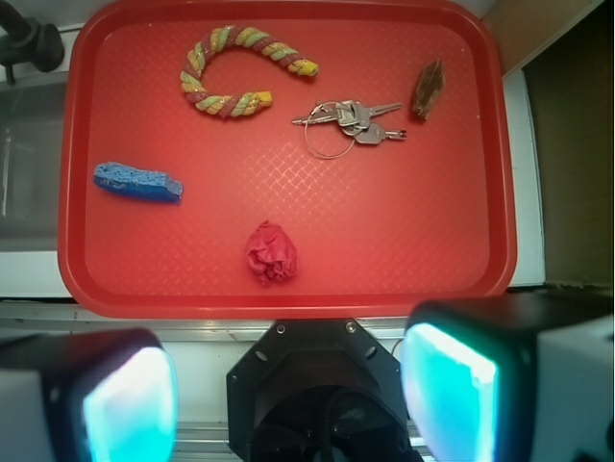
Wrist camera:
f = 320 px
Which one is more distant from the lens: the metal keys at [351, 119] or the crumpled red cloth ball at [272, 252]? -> the metal keys
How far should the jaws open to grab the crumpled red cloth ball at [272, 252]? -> ~3.8 centimetres
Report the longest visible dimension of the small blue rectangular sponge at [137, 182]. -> ~7.4 centimetres
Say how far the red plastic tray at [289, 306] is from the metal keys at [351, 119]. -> ~17.4 centimetres
